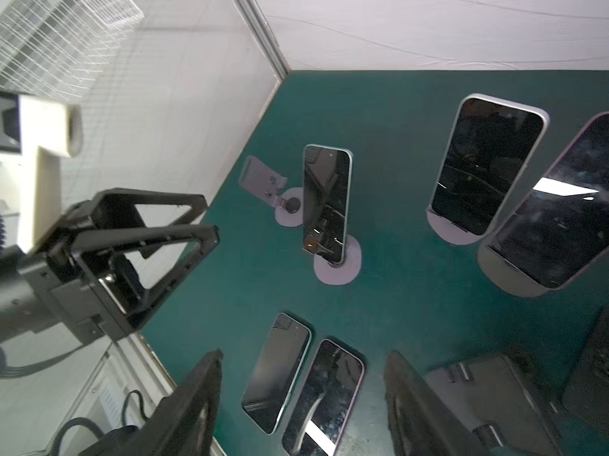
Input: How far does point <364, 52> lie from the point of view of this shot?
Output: 55.5 cm, roughly.
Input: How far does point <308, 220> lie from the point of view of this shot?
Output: 36.6 cm, roughly.
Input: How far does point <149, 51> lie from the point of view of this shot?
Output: 47.7 cm, roughly.
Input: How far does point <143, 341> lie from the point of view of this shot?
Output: 55.8 cm, roughly.
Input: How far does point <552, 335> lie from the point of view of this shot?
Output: 29.0 cm, roughly.
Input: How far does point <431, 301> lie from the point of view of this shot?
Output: 35.3 cm, roughly.
